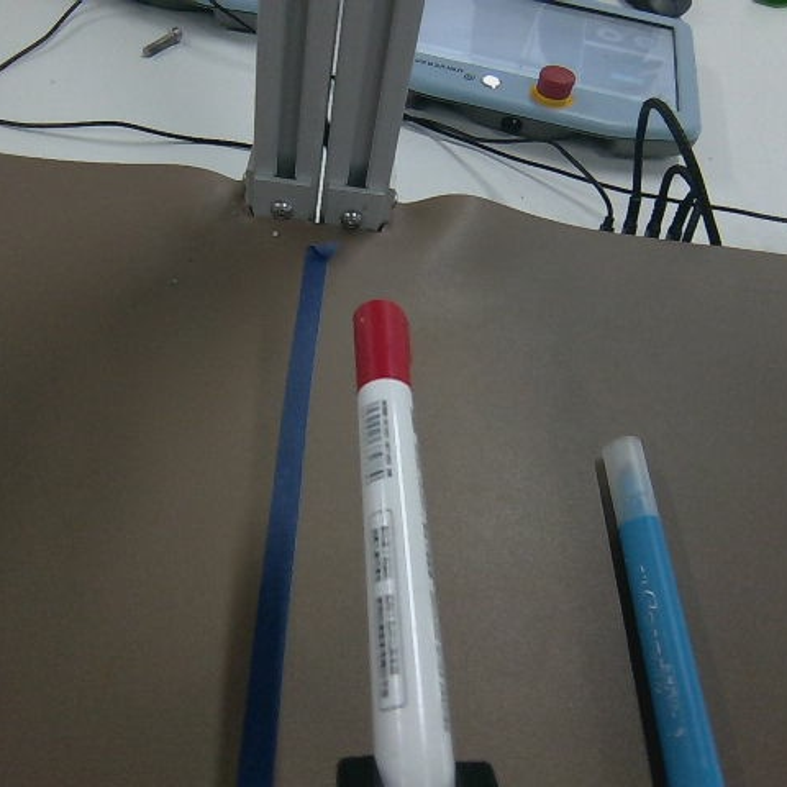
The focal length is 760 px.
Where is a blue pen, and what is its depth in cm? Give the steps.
Location: (684, 730)
Edges: (636, 618), (681, 609)
Apparent span = sqrt((681 - 636)^2 + (618 - 609)^2) = 46 px
Actual span: about 1.5 cm
Distance = focal length * actual span / apparent span = 760 * 1.5 / 46 = 24.8 cm
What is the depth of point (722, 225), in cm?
59.9
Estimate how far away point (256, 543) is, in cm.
26.1
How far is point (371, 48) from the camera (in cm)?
29.7
